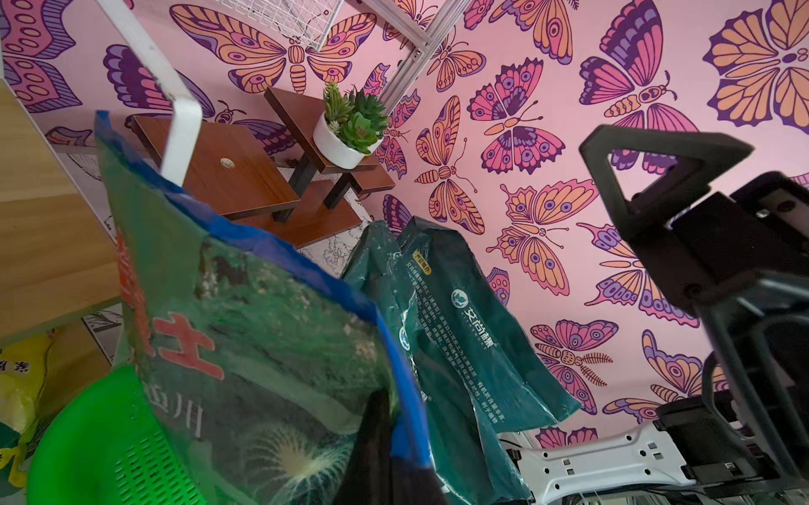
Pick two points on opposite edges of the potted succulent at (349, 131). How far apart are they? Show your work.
Real size: about 11.9 cm
Edge pixels: (341, 167), (360, 90)
Size in pixels = sqrt((360 - 341)^2 + (167 - 90)^2) = 79 px
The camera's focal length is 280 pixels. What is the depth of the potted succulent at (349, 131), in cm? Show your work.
Distance from the camera = focal length * real size / size in pixels = 280 * 11.9 / 79 = 42.2 cm
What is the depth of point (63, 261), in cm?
17.8
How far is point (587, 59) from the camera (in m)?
0.547
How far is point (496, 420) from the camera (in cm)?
27.5
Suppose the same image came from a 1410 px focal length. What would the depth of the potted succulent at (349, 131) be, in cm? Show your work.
Distance from the camera = focal length * real size / size in pixels = 1410 * 11.9 / 79 = 212.4 cm
